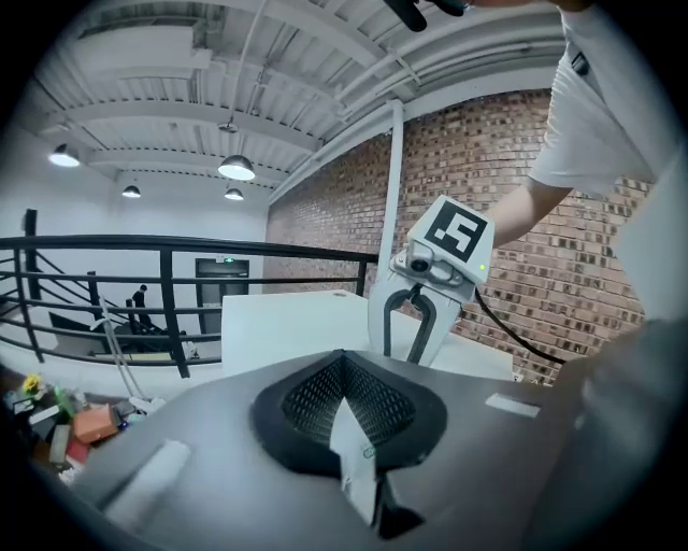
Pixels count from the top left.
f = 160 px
checking depth order, the point at (432, 323) or the point at (369, 158) nearer the camera? Tell me briefly.
The point at (432, 323) is nearer.
Pick the farther one: the point at (368, 246) or the point at (263, 147). Tell me briefly.
The point at (263, 147) is further away.
Say the depth of the point at (367, 196). A rough figure will do. Tell me briefly.
That's 1.7 m.
what is distance of the point at (380, 203) to the camera
A rough figure will do. Tell me briefly.
Roughly 1.5 m from the viewpoint.
Kindly provide the distance between the point at (380, 203) and the point at (228, 363). A rough figure will do. Tell me briefly.
Roughly 1.7 m in a straight line.
what is distance between the point at (367, 196) and the point at (432, 323)
A rough figure will do. Tell me briefly.
Best guess: 1.8 m.
